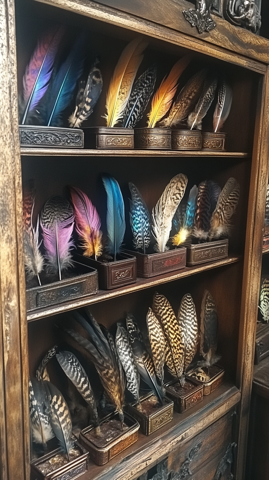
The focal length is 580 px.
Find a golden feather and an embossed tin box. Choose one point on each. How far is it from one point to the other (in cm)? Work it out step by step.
Golden feather: at (123, 81), depth ≈ 111.2 cm
Embossed tin box: at (64, 286), depth ≈ 103.7 cm
Gap in the image plane ≈ 39.8 cm
Depth gap = 111.2 − 103.7 = 7.5 cm
Distance = √(gap in the image plane² + depth gap²) = √(39.8² + 7.5²) = 40.5 cm
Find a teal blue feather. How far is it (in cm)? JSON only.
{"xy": [114, 215], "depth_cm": 112.9}
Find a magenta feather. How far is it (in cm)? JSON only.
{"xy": [40, 69], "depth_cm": 99.3}
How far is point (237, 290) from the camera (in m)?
1.385
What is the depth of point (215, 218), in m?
1.343
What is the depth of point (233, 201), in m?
1.337
